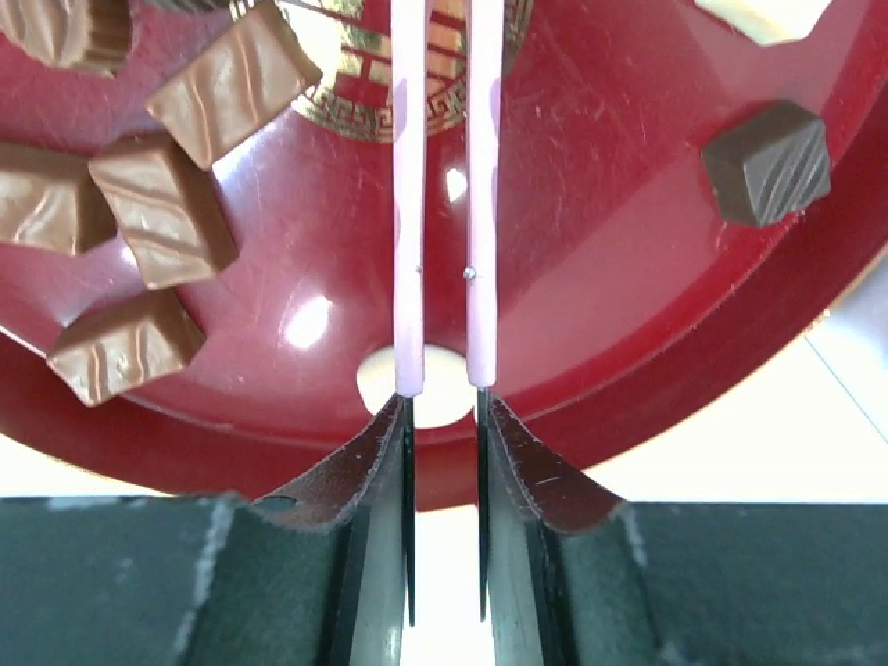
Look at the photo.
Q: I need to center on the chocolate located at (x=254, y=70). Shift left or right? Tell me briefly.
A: That's left.
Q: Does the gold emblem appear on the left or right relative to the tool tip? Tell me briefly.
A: Left for the gold emblem.
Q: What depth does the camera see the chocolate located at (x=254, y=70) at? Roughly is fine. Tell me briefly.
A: Roughly 11 centimetres from the viewpoint.
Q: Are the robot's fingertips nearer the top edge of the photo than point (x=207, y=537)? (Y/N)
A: Y.
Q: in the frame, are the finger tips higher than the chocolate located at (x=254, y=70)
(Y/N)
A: N.
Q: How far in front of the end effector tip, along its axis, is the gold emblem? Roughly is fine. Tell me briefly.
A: Roughly 5 centimetres.
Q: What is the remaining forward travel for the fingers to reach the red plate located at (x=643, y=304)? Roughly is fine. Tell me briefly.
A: Looks like 4 centimetres.
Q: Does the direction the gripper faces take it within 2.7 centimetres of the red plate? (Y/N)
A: N
